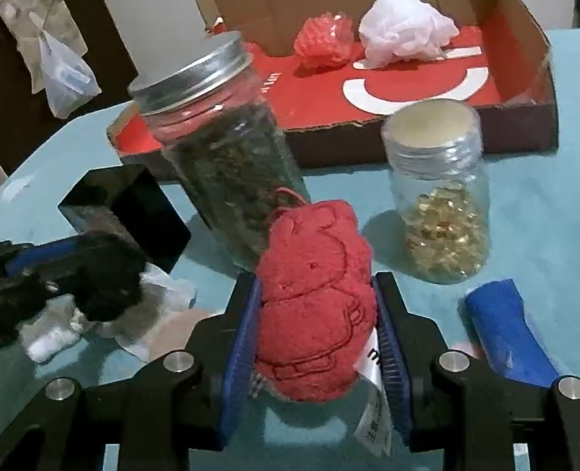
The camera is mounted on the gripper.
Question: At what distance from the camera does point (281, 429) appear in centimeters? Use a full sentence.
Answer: The scene depth at point (281, 429) is 15.9 cm.

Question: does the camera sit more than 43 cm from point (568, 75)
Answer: nope

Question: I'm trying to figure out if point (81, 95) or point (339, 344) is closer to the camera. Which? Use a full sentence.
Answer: In the depth comparison of point (81, 95) and point (339, 344), the closer one is point (339, 344).

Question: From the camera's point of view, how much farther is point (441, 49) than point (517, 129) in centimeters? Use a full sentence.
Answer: The depth of point (441, 49) exceeds that of point (517, 129) by 15.5 cm.

